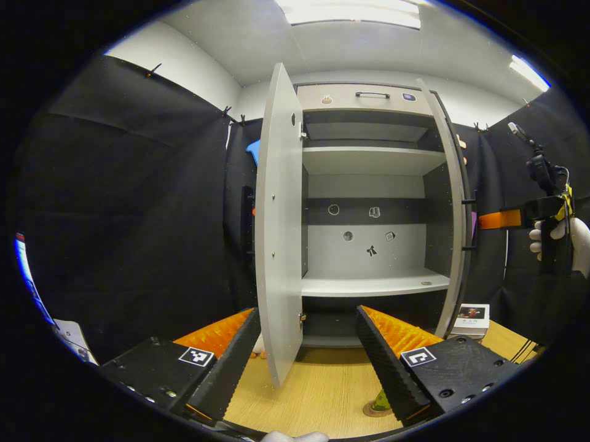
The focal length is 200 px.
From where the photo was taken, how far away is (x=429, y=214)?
61.8 centimetres

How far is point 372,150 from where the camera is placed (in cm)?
49.2

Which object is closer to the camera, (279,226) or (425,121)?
(279,226)

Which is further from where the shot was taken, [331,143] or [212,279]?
[212,279]

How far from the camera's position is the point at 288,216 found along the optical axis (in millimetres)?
367

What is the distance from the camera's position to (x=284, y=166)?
343 millimetres

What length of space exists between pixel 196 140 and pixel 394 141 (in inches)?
37.61

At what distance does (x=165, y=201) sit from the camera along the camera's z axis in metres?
0.73

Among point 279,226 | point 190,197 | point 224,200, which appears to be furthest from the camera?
point 224,200

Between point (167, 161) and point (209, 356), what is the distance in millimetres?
928

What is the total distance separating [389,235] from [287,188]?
511mm

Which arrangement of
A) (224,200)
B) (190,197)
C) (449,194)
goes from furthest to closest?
1. (224,200)
2. (190,197)
3. (449,194)

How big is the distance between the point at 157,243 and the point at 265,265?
0.71 metres

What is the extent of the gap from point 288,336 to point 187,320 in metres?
0.75

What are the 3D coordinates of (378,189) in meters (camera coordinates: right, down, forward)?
(0.319, -0.140, 0.700)

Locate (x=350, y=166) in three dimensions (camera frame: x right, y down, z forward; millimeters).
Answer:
(187, -216, 632)

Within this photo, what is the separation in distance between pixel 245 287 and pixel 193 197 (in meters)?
0.65

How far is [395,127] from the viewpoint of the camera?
1.841ft

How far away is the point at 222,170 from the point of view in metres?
1.07

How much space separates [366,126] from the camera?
58.8 cm

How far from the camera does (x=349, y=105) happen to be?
1.577 feet

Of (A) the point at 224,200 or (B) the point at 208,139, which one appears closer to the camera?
(B) the point at 208,139

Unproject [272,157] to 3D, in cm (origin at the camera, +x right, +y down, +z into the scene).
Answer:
(-3.5, -10.9, 28.1)
